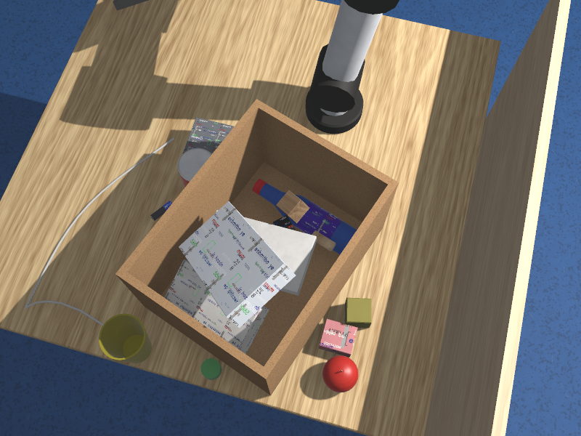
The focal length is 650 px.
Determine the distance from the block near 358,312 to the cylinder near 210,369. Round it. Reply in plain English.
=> roughly 29 cm
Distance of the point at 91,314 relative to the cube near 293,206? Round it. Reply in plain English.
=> ~46 cm
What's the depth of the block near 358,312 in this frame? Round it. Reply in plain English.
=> The camera is 120 cm from the block near 358,312.
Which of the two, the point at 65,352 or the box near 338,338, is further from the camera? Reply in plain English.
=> Looks like the point at 65,352.
